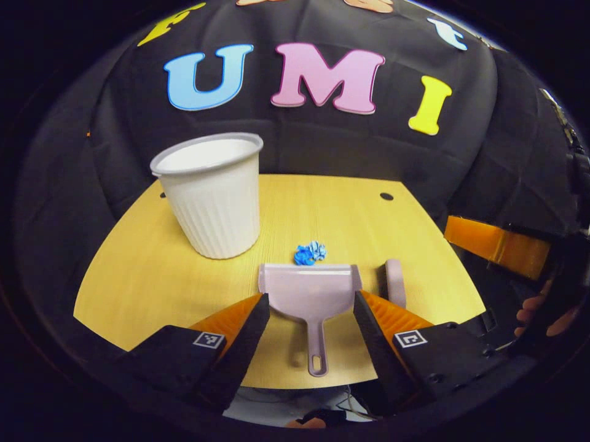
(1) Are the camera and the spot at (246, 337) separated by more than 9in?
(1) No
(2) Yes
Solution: (1)
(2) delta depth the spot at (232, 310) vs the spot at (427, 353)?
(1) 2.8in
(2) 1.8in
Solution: (1)
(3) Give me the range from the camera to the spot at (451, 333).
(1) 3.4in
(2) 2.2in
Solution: (2)
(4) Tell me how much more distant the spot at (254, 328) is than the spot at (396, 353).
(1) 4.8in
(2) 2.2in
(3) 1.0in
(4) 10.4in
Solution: (2)
